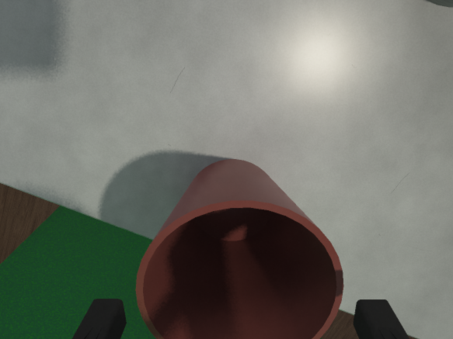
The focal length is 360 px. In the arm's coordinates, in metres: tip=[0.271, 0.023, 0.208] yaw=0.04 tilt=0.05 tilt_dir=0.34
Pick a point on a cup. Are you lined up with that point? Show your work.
Cup: at (238, 274)
Where the gripper would land: (229, 193)
Gap right in the image ≈ 0.005 m
Gap up in the image ≈ -0.041 m
Image right, in the arm's axes = (cos(yaw), sin(yaw)) = (cos(0.04), sin(0.04)) = (0.999, 0.040)
Image up, in the arm's axes = (-sin(yaw), cos(yaw)) = (-0.040, 0.999)
Move = gap right · image right + gap up · image up = 0.005 · (0.999, 0.040) + (-0.041) · (-0.040, 0.999) = (0.007, -0.041) m
Target = tip + move = (0.271, 0.023) + (0.007, -0.041) = (0.278, -0.018) m
Distance to move = √(0.007² + (-0.041)²) = 0.042 m
Lined up (within 0.02 m)? 0.042 ≥ 0.02, so no
